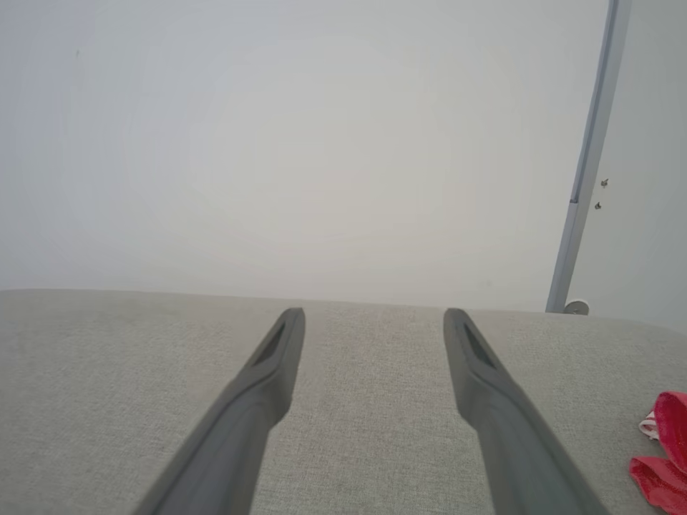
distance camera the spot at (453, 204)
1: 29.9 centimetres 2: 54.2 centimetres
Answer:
2
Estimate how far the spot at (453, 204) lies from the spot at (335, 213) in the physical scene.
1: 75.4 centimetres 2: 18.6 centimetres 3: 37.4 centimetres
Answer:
2
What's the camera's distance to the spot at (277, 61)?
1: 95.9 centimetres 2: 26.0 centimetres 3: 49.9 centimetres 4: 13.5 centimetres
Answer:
3
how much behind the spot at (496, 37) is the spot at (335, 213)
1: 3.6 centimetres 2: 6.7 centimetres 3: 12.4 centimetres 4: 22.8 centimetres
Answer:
3
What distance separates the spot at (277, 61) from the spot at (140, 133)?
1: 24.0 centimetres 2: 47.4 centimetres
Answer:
1
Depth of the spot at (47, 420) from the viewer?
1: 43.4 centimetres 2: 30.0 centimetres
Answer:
2
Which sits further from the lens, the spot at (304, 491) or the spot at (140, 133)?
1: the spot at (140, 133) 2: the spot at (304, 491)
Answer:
1
